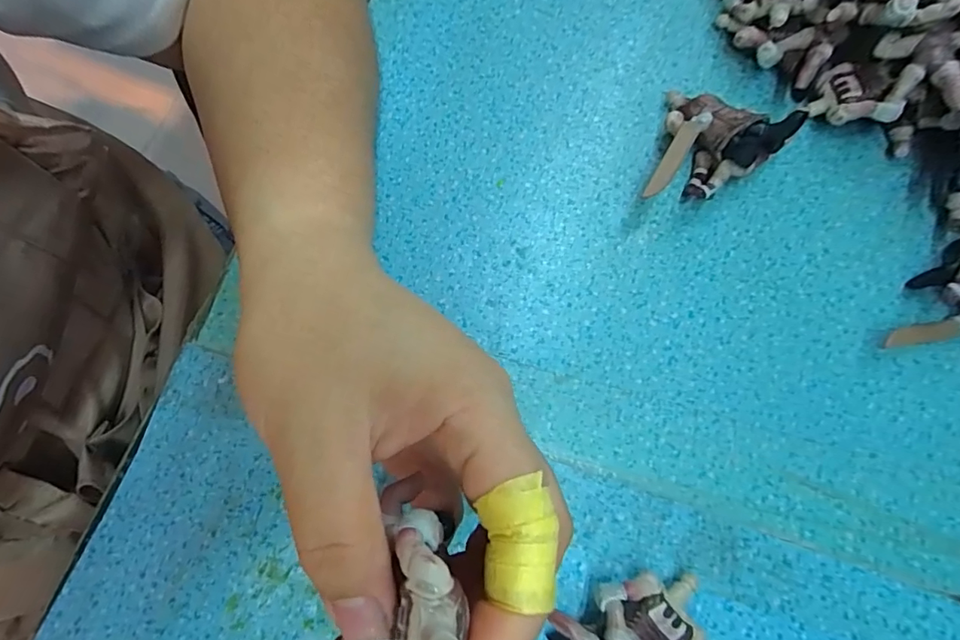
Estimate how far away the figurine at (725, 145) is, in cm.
23.8
